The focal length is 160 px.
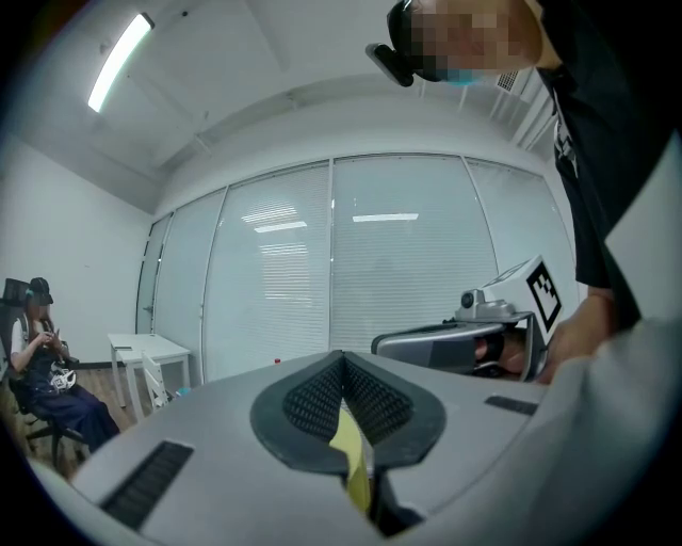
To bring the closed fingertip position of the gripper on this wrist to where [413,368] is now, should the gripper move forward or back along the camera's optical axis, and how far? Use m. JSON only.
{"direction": "back", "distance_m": 0.039}

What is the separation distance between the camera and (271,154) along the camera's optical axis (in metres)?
1.341

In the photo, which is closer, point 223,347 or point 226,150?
point 223,347

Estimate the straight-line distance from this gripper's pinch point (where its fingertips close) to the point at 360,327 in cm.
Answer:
83.7

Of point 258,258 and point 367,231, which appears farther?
point 258,258

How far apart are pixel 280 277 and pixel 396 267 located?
756 millimetres

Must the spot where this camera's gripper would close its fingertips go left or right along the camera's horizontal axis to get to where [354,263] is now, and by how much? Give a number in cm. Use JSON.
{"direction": "right", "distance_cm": 7.8}

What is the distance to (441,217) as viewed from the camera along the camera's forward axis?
36.84 inches

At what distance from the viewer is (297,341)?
0.942 m

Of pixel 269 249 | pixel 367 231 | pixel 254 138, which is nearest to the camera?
pixel 367 231

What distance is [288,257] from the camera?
107.0 cm

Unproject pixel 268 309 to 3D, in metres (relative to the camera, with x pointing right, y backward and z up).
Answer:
(-0.493, -1.023, -0.258)

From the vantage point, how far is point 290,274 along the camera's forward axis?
1041 millimetres

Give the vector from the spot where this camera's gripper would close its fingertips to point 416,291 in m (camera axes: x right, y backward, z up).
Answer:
(0.433, -0.769, -0.062)

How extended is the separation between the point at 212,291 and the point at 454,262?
1822 mm

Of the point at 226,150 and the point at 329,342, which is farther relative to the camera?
the point at 226,150

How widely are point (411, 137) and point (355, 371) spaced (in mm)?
1736

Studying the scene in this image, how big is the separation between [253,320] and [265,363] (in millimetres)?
310

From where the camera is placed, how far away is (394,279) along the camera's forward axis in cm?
91.5

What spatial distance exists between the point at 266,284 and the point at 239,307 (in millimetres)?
303

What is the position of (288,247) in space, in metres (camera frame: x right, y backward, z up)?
(-0.365, -1.085, 0.168)

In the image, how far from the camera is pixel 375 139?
1.156m

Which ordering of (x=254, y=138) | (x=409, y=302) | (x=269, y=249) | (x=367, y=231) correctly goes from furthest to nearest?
(x=254, y=138) > (x=269, y=249) > (x=367, y=231) > (x=409, y=302)

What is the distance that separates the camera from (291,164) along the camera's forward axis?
1229 millimetres

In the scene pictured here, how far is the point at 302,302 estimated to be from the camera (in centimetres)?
98.8

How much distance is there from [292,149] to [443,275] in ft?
5.486

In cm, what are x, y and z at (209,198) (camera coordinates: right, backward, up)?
(-146.9, -141.2, 82.1)
